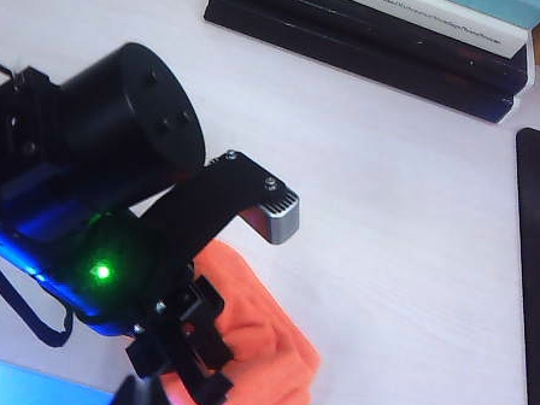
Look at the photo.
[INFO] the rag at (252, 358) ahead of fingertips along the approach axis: 162mm
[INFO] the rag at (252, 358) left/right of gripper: Right
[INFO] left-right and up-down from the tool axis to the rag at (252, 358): 42mm to the right and 189mm down
